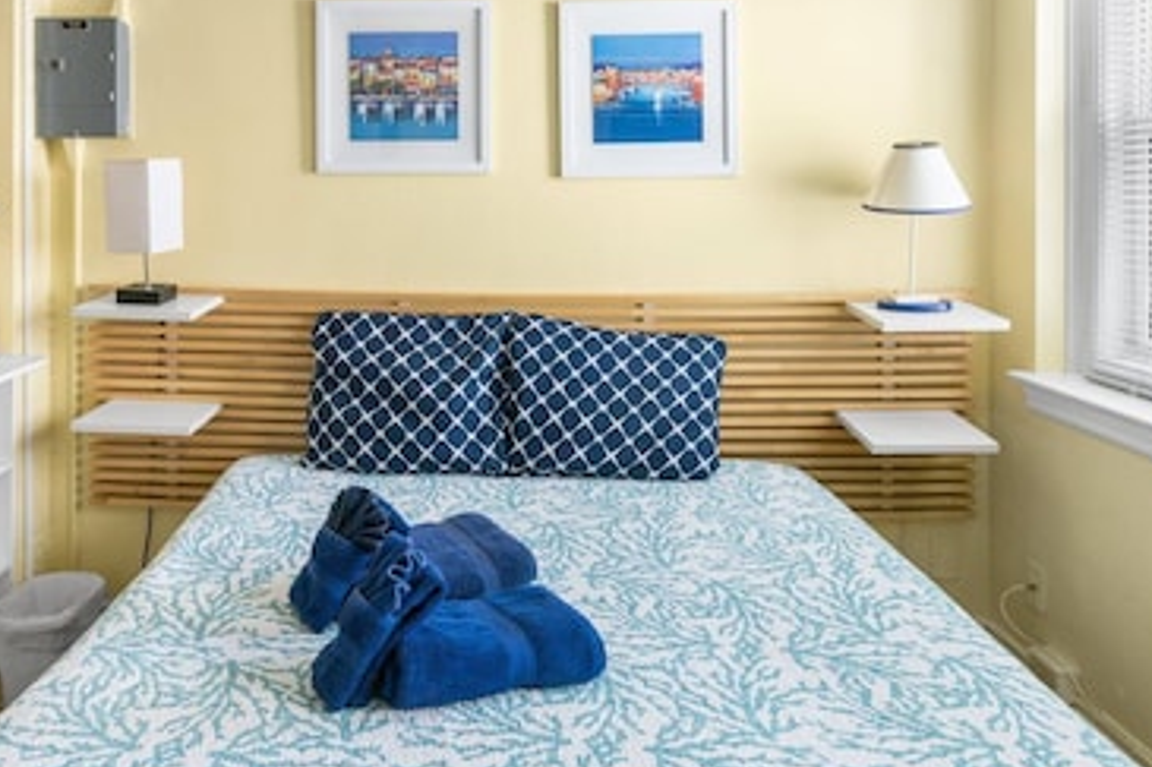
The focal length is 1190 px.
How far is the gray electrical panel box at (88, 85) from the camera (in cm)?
311.9
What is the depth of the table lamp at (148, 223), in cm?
287.3
